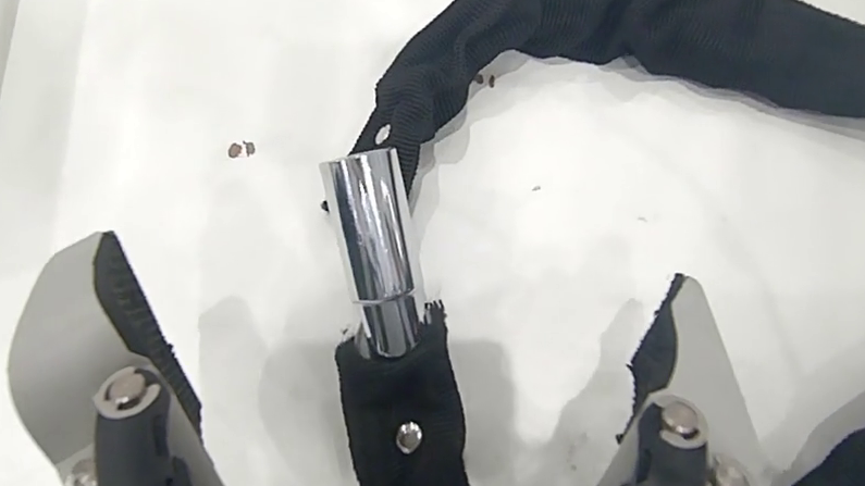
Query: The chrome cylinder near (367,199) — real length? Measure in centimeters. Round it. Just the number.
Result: 5
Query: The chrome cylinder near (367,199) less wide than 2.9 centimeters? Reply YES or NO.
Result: YES.
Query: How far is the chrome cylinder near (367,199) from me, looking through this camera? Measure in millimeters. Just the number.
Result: 120
